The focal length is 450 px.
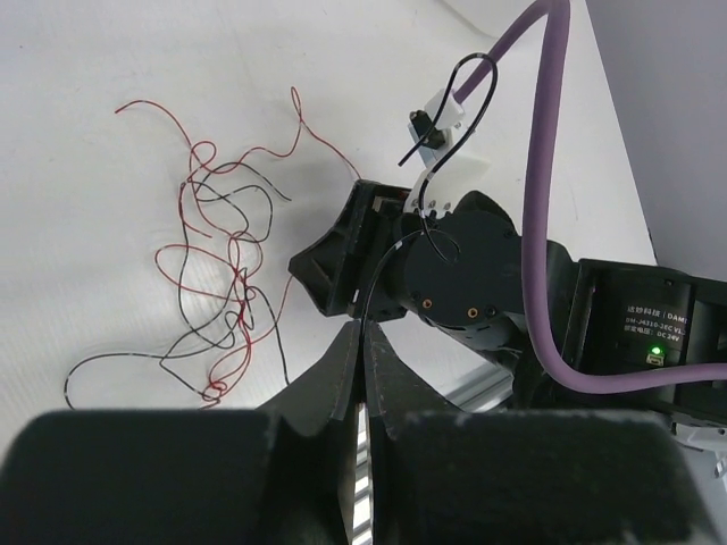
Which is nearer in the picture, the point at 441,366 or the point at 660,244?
the point at 441,366

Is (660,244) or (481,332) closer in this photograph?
(481,332)

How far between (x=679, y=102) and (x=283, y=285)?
0.621m

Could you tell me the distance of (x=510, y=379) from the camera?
1.632ft

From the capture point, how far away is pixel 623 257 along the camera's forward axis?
603 millimetres

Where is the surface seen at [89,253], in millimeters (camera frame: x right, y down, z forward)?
(-199, -21, 339)

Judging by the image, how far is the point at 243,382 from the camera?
0.381m

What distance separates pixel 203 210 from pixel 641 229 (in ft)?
1.985

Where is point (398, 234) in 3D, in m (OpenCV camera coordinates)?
(0.030, -0.029, 0.275)

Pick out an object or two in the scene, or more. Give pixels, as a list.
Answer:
- black strand [369, 292]

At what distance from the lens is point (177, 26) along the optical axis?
371mm

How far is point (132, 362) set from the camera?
1.140 feet

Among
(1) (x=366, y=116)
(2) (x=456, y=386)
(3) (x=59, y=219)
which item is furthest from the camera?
(2) (x=456, y=386)

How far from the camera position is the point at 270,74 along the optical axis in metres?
0.401

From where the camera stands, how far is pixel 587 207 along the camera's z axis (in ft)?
1.881

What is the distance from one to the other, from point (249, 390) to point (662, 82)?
695 millimetres

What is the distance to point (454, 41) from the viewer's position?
490 millimetres

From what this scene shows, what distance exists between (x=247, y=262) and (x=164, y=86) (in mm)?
160
